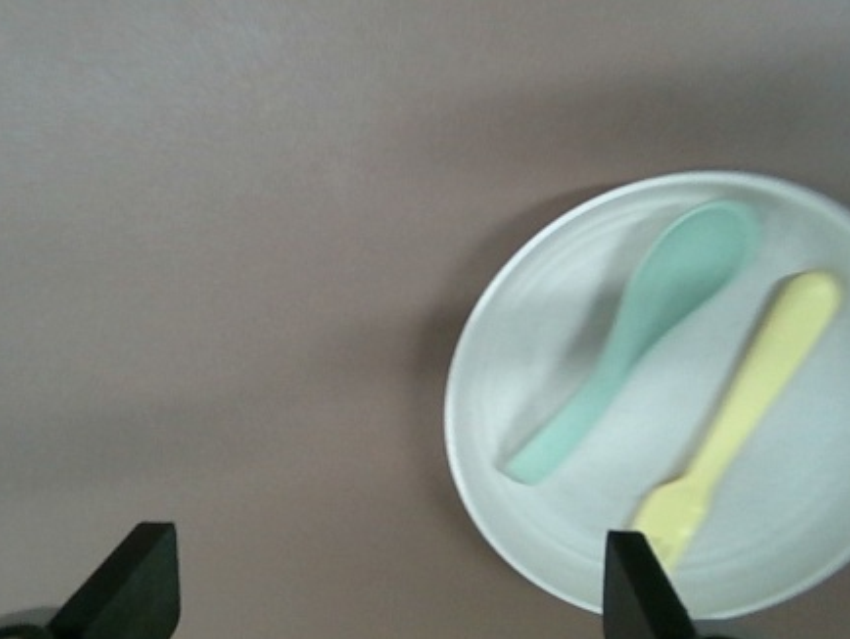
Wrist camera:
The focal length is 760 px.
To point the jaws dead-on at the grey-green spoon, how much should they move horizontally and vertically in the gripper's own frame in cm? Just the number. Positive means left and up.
-11.9, 6.8

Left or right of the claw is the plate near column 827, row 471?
right

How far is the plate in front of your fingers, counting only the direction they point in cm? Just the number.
17.3

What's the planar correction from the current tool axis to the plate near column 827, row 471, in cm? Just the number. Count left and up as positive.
-18.5, -3.5

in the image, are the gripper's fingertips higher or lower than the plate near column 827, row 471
lower

